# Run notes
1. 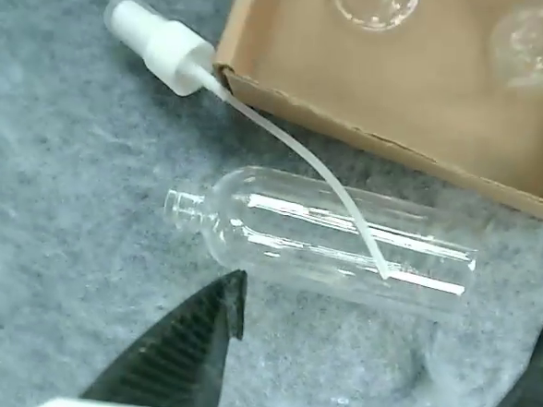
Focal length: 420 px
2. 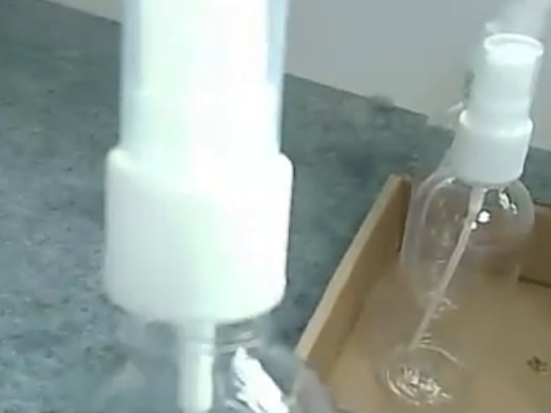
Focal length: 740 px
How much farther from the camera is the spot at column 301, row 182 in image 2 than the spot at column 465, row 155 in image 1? 25.0 centimetres
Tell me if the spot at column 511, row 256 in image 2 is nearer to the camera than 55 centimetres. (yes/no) yes
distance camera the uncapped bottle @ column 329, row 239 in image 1 17.7 centimetres
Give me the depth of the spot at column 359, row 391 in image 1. 17.8 centimetres
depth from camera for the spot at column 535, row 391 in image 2 30.0 centimetres
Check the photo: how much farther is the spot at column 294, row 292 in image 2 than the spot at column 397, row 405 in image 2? 5.6 centimetres
